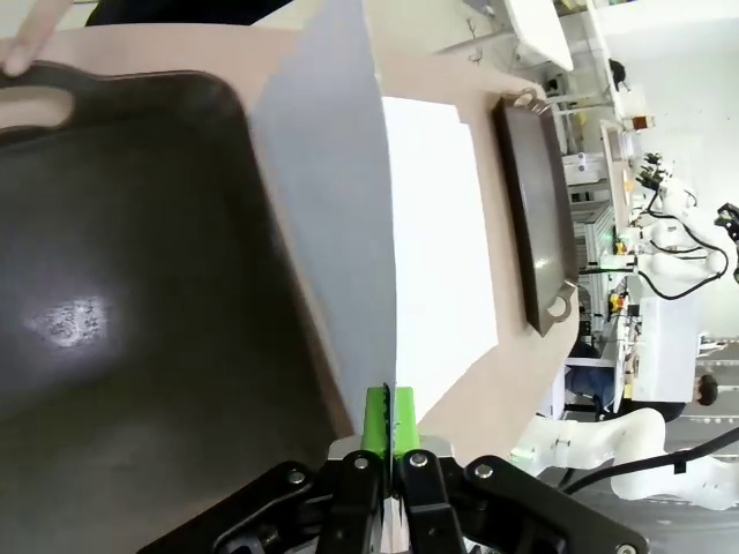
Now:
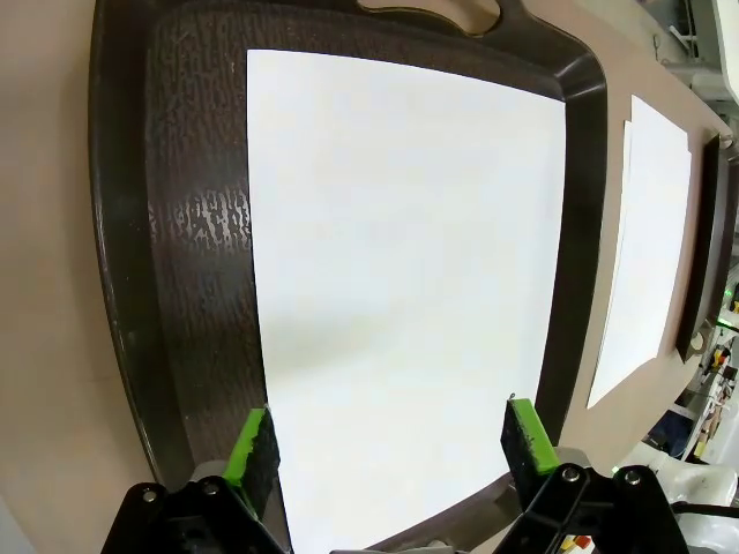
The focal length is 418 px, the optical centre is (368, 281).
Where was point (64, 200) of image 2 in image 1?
out of view
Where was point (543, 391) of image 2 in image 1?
[304, 444]
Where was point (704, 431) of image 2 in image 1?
[629, 371]
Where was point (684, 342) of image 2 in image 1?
[533, 316]
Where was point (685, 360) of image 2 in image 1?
[543, 334]
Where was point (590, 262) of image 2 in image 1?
[285, 300]
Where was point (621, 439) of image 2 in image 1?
[493, 437]
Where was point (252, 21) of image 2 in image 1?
out of view
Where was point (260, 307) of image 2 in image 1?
out of view
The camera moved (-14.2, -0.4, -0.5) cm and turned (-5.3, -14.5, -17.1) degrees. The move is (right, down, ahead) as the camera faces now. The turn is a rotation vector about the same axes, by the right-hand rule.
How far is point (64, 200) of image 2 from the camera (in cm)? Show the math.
In image 1: out of view, so can't triangulate
Depth by eye ≈ 12.2 cm
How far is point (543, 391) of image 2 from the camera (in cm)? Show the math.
In image 1: (304, 444)
Lens distortion: too large to triangulate
Depth by eye ≈ 30.5 cm
